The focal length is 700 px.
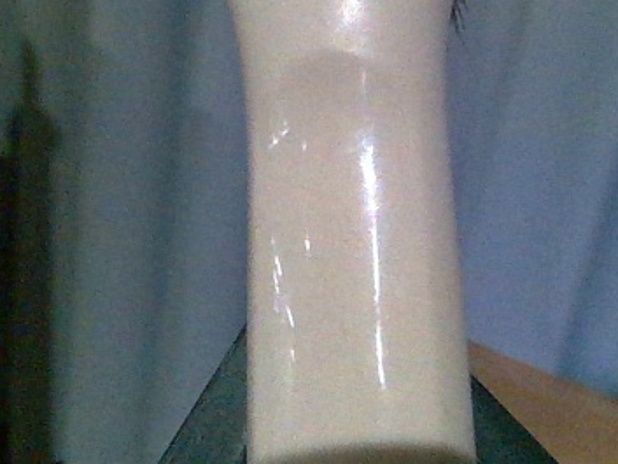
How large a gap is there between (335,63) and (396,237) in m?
0.02

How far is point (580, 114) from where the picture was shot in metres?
0.61

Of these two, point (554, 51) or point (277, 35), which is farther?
point (554, 51)

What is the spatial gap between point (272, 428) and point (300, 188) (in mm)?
23

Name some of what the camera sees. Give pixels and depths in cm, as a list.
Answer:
- beige handle [361, 195]: 7.0 cm

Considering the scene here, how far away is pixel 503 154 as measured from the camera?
669mm

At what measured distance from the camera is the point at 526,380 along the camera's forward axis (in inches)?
29.76

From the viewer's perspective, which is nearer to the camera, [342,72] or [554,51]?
[342,72]

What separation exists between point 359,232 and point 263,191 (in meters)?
0.01

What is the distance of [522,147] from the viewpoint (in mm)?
654

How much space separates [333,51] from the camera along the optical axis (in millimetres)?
72

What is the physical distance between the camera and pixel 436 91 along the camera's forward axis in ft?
0.25

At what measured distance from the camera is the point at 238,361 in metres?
0.09

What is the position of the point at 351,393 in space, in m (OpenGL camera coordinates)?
(0.004, -0.015, -0.066)

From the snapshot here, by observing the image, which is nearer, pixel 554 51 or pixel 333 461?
pixel 333 461

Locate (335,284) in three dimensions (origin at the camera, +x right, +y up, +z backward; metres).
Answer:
(0.002, -0.005, -0.068)

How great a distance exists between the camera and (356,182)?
0.07 meters
